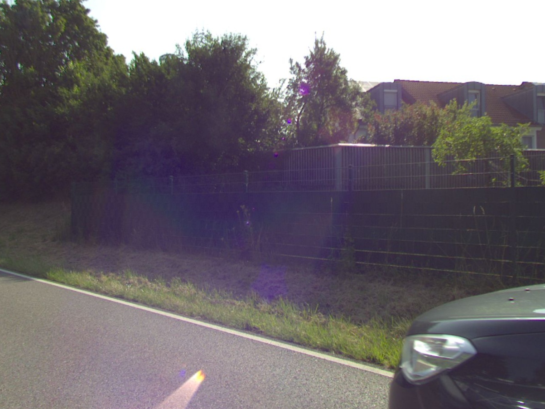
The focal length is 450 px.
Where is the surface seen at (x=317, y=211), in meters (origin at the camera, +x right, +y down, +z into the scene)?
(0.82, 0.13, 8.29)

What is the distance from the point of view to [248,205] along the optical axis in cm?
938

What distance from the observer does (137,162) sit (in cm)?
1697

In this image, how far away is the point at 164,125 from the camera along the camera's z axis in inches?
683

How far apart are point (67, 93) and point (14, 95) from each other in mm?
8123

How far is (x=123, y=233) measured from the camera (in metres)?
12.3

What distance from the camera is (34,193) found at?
22.0m

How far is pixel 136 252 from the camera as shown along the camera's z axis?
11179mm

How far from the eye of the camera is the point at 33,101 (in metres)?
22.1

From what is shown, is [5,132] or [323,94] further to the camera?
[5,132]

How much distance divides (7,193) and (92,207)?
14.3m

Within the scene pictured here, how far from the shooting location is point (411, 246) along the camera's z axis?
23.6ft

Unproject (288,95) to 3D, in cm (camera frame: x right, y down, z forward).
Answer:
(74, -479, 2029)

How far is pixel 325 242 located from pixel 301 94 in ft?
42.7

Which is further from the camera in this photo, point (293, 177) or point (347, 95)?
point (347, 95)

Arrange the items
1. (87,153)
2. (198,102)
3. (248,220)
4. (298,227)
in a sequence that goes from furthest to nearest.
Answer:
(87,153), (198,102), (248,220), (298,227)

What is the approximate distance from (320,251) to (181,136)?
1107 centimetres

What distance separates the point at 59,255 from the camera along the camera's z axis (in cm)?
1196

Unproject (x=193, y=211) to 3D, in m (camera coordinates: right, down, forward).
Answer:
(-1.85, 0.17, 10.54)

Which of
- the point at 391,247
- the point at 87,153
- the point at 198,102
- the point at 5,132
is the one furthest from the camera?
the point at 5,132

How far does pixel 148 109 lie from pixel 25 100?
349 inches

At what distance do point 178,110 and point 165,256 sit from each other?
29.0 ft
